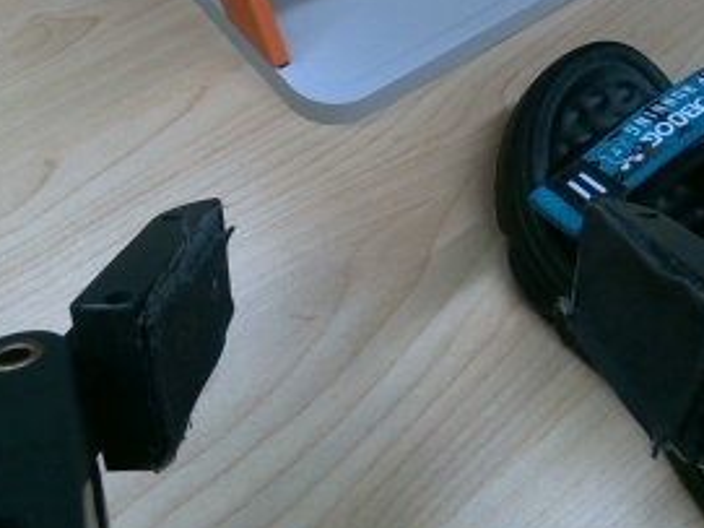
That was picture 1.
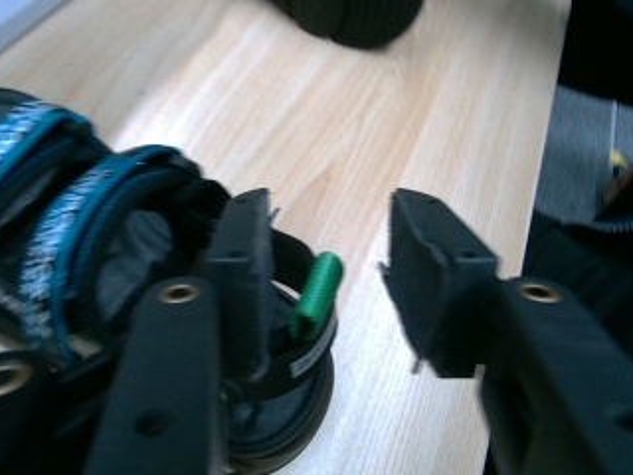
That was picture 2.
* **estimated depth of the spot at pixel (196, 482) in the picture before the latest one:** 16.5 centimetres
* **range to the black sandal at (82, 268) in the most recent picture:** 11.1 centimetres
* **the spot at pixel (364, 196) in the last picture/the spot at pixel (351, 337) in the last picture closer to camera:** the spot at pixel (351, 337) in the last picture
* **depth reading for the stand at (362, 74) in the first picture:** 22.4 centimetres
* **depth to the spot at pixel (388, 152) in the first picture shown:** 21.9 centimetres
